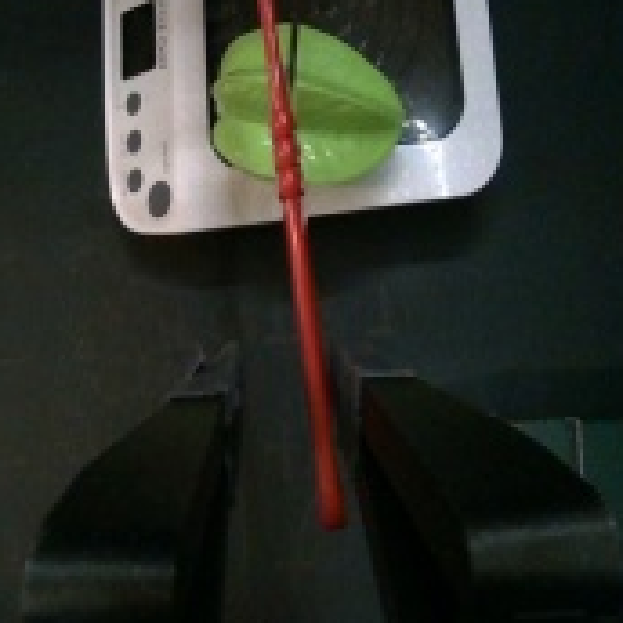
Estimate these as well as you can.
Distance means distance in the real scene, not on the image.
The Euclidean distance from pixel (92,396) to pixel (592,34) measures 271 millimeters.
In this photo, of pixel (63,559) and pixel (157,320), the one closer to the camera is pixel (63,559).
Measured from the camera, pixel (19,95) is 286 millimeters away.
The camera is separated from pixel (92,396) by 266 millimeters.
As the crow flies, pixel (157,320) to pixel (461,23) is 169 millimeters.
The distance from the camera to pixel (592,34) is 277 millimeters.
